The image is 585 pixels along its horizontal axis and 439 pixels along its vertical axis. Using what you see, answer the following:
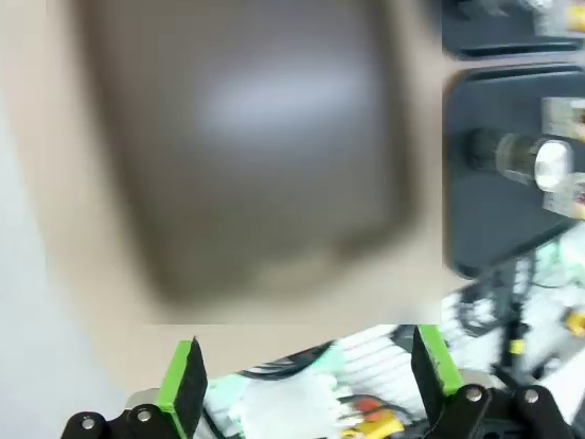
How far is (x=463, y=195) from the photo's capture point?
1.427 feet

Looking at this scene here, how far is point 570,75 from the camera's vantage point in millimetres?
432

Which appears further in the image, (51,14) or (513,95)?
(513,95)

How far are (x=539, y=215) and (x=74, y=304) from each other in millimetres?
621

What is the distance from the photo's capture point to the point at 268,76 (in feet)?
1.092

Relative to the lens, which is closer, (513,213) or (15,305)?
(15,305)

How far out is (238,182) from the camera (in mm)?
355

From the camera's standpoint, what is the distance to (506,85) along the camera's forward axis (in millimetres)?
405

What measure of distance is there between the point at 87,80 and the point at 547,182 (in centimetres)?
44.1

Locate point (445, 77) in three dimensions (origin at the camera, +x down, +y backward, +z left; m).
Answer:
(-0.158, -0.382, -0.169)

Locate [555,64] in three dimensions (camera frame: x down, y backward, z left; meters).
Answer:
(-0.224, -0.420, -0.370)

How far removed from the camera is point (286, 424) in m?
0.551

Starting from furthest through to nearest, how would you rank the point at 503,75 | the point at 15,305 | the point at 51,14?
the point at 503,75
the point at 15,305
the point at 51,14

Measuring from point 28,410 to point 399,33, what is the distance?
0.618 m

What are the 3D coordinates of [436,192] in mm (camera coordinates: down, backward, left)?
(-33, -422, -166)

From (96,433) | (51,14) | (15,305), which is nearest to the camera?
(96,433)

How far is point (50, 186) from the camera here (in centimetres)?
30.6

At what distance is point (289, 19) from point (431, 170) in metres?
0.223

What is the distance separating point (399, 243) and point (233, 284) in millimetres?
193

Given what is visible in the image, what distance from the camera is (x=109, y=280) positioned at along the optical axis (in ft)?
1.137

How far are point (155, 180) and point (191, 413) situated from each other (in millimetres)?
266

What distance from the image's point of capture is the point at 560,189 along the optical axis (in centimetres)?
45.9

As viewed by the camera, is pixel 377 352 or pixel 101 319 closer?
pixel 101 319
